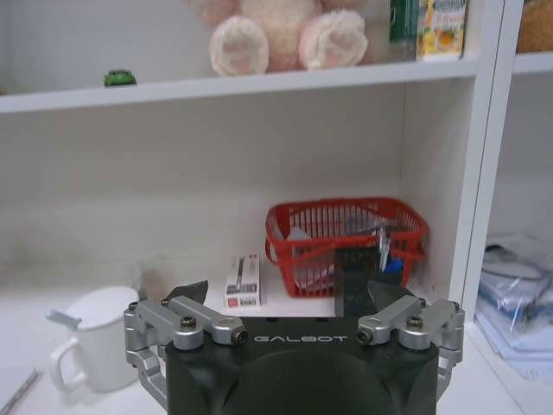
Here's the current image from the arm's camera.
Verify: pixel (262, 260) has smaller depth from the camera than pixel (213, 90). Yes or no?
no
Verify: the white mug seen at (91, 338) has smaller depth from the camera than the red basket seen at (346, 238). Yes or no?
yes
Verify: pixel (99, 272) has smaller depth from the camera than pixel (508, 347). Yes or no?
no
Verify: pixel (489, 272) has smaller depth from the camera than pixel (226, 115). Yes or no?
yes
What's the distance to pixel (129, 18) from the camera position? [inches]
22.5 inches
